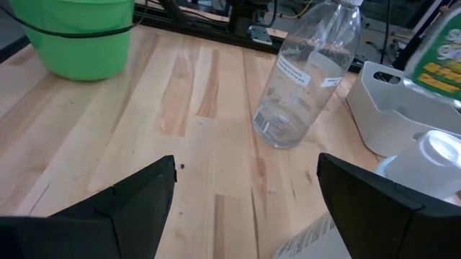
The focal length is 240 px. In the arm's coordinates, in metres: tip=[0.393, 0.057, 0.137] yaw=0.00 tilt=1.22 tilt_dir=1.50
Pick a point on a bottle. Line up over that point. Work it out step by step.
Bottle: at (320, 43)
Going straight down, the gripper lands: below the image
Error right in the image ≈ 0.084 m
Error up in the image ≈ 0.172 m
Image right, in the arm's axes = (cos(yaw), sin(yaw)) = (cos(0.00), sin(0.00)) = (1.000, 0.000)
Image up, in the arm's axes = (-sin(yaw), cos(yaw)) = (0.000, 1.000)
Move = error right × image right + error up × image up = 0.084 × (1.000, 0.000) + 0.172 × (0.000, 1.000) = (0.084, 0.172) m
New position = tip + move = (0.393, 0.057) + (0.084, 0.172) = (0.477, 0.229) m
Distance to move = √(0.084² + 0.172²) = 0.191 m
Lined up before the move (within 0.02 m)? 0.191 ≥ 0.02, so no
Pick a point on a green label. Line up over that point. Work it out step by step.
Green label: at (436, 75)
Going straight down, the gripper lands: below the image
Error right in the image ≈ 0.304 m
Error up in the image ≈ 0.240 m
Image right, in the arm's axes = (cos(yaw), sin(yaw)) = (cos(0.00), sin(0.00)) = (1.000, 0.000)
Image up, in the arm's axes = (-sin(yaw), cos(yaw)) = (0.000, 1.000)
Move = error right × image right + error up × image up = 0.304 × (1.000, 0.000) + 0.240 × (0.000, 1.000) = (0.304, 0.240) m
New position = tip + move = (0.393, 0.057) + (0.304, 0.240) = (0.697, 0.297) m
Distance to move = √(0.304² + 0.240²) = 0.387 m
Lined up before the move (within 0.02 m)? 0.387 ≥ 0.02, so no
